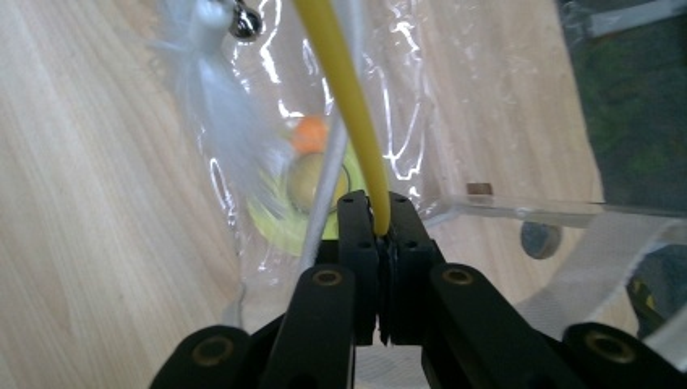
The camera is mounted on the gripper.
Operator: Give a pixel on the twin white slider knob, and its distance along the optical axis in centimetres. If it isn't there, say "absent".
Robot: absent
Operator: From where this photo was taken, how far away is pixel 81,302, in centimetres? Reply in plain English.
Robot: The depth at pixel 81,302 is 24.5 centimetres.
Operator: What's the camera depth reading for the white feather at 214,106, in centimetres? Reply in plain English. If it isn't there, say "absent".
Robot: The white feather at 214,106 has a depth from the camera of 26.2 centimetres.
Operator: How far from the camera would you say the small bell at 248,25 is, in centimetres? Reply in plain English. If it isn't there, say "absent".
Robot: Measured from the camera, the small bell at 248,25 is 26.3 centimetres away.
